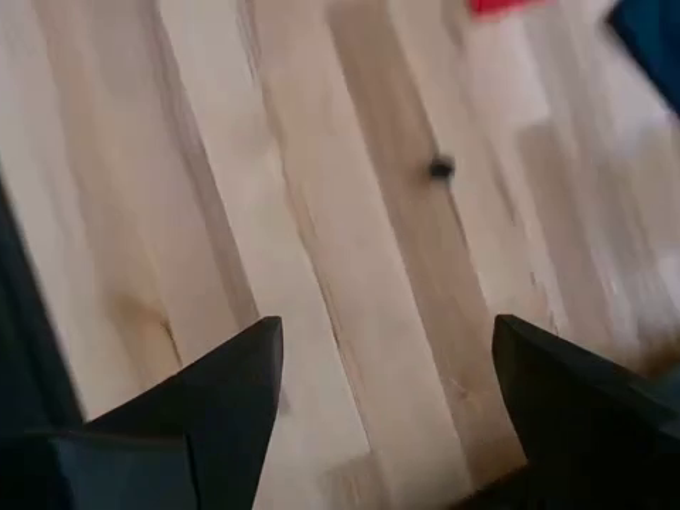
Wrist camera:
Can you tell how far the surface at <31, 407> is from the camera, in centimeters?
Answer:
21.7 cm.
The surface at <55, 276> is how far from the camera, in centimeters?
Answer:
22.3 cm.
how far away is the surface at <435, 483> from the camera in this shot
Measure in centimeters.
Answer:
26.9 cm.
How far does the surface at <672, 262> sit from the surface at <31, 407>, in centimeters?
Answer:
40.5 cm.
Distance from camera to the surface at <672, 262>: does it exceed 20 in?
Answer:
No.
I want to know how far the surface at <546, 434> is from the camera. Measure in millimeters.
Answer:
82 mm.
